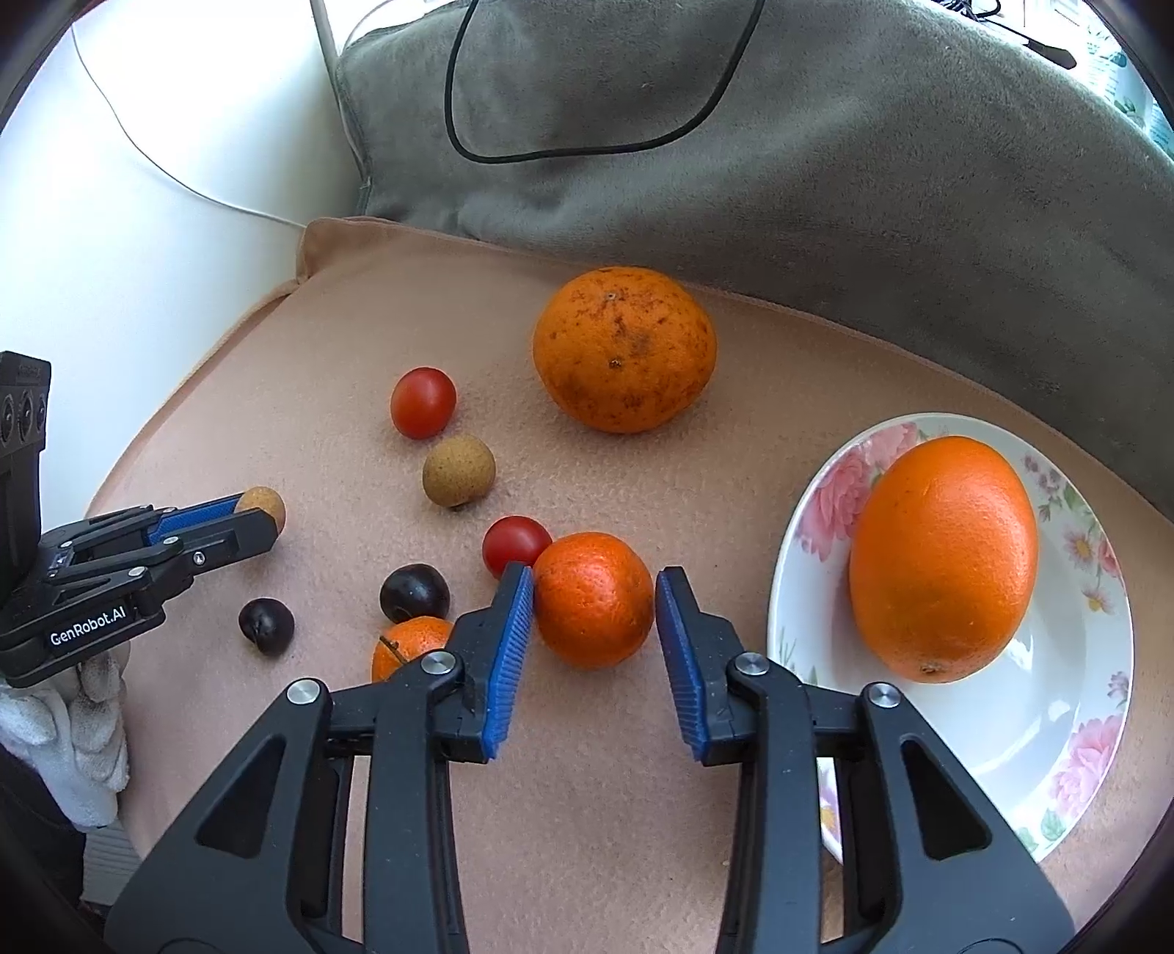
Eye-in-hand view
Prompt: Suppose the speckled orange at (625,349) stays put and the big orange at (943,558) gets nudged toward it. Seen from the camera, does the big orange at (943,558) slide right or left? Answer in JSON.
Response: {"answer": "left"}

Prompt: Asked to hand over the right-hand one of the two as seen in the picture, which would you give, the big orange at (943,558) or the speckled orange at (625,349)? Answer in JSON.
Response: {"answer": "the big orange"}

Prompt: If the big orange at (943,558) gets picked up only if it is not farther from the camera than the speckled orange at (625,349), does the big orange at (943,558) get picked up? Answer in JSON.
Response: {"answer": "yes"}

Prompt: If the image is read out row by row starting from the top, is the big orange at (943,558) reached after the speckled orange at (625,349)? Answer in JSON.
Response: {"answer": "yes"}

